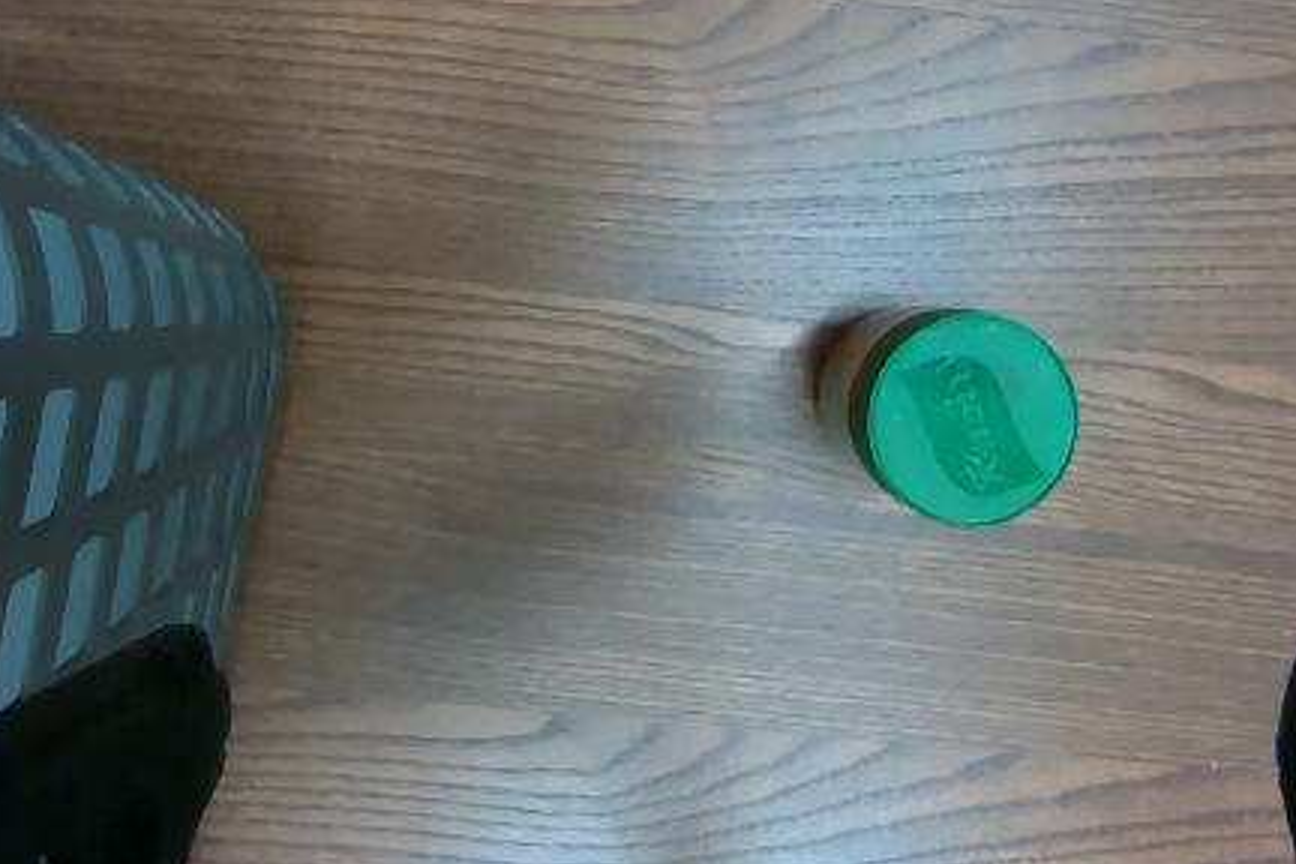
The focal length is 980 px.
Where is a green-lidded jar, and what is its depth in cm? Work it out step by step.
Pixel: (946, 391)
Endpoints: (949, 310), (949, 523)
Apparent size = 523 - 310 = 213 px
Physical size ≈ 6.4 cm
Distance = focal length · physical size / apparent size = 980 · 6.4 / 213 = 29.4 cm
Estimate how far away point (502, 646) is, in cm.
37.3
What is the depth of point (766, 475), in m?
0.375
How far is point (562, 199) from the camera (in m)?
0.367
